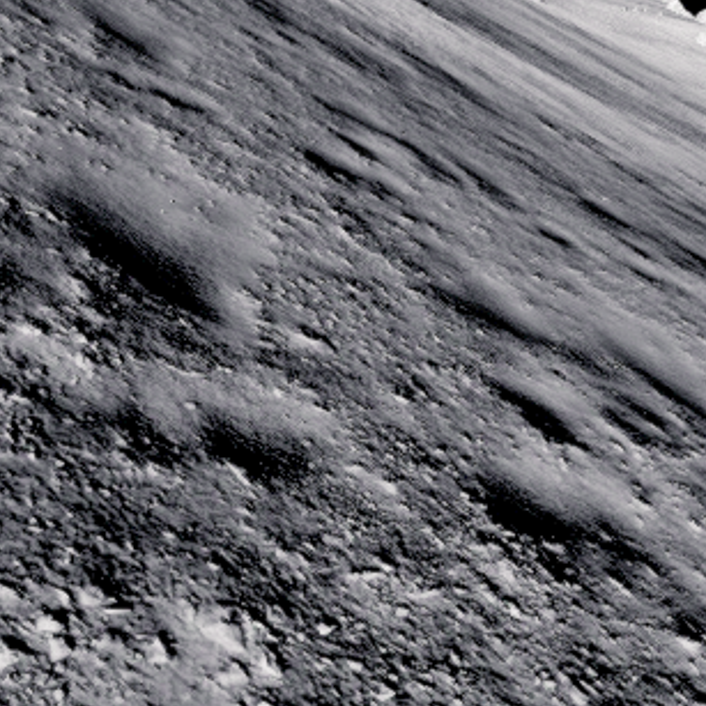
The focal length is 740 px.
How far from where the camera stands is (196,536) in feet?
8.35

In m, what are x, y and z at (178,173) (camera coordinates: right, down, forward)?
(-1.11, -1.18, 4.98)

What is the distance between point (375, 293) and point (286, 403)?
159 cm

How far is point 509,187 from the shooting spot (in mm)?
9015

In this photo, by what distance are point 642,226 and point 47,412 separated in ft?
32.3

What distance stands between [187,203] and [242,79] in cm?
354

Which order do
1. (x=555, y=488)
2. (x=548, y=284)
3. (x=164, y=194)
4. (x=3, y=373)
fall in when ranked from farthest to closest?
(x=548, y=284) > (x=164, y=194) > (x=555, y=488) > (x=3, y=373)

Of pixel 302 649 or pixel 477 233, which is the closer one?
pixel 302 649

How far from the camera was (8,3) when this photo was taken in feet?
20.8

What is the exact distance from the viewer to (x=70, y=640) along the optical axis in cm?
209

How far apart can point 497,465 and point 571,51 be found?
48572 millimetres

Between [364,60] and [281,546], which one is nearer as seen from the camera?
[281,546]

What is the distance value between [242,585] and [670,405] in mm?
4057

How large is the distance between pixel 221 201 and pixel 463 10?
3297 cm

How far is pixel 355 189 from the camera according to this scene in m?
6.34

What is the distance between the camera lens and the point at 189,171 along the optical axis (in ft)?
16.7

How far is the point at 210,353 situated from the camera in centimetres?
346

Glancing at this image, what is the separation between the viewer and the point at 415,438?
358 centimetres

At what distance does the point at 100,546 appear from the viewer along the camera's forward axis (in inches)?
93.2

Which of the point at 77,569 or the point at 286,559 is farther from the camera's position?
the point at 286,559

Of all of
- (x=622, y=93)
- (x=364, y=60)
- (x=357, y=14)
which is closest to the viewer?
(x=364, y=60)

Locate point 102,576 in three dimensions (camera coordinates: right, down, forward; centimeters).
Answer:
(-72, 65, 228)

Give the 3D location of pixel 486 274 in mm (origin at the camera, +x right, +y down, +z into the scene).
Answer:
(1136, -662, 6021)
